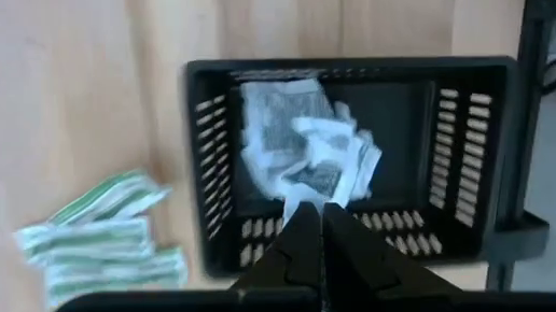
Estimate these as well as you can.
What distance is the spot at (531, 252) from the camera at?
24.0 centimetres
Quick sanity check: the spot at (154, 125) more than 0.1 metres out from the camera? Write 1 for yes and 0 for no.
1
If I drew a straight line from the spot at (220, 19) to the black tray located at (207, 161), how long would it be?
8.1 centimetres
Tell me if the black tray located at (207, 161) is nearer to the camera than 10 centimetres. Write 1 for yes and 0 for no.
0
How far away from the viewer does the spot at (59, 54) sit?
19.6 centimetres
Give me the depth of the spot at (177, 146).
21.4 centimetres
